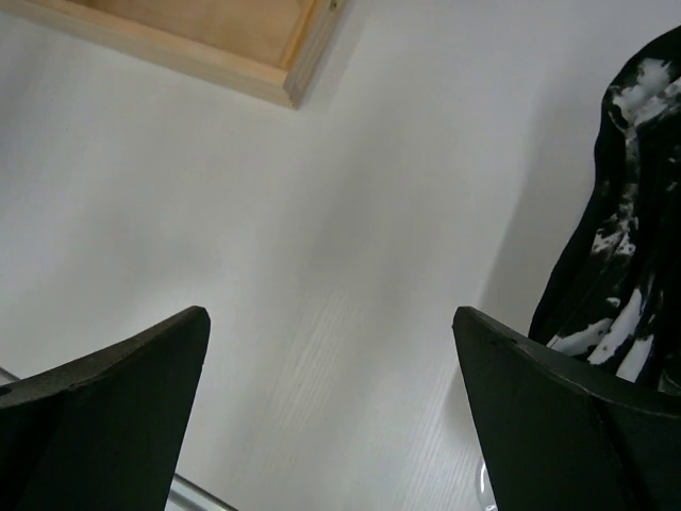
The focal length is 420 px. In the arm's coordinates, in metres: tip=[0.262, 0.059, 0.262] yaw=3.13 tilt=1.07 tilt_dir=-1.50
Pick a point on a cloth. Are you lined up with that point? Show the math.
Cloth: at (609, 311)
Spot straight below the gripper: (374, 329)
Error right in the image ≈ 0.147 m
Error up in the image ≈ 0.007 m
Image right, in the arm's axes = (cos(yaw), sin(yaw)) = (cos(3.13), sin(3.13)) = (-1.000, 0.012)
Image up, in the arm's axes = (-sin(yaw), cos(yaw)) = (-0.012, -1.000)
Move = error right × image right + error up × image up = 0.147 × (-1.000, 0.012) + 0.007 × (-0.012, -1.000) = (-0.147, -0.005) m
Goal = tip + move = (0.262, 0.059) + (-0.147, -0.005) = (0.115, 0.054) m
Length of the move = √((-0.147)² + (-0.005)²) = 0.147 m
Lined up (within 0.02 m)? 0.147 ≥ 0.02, so no
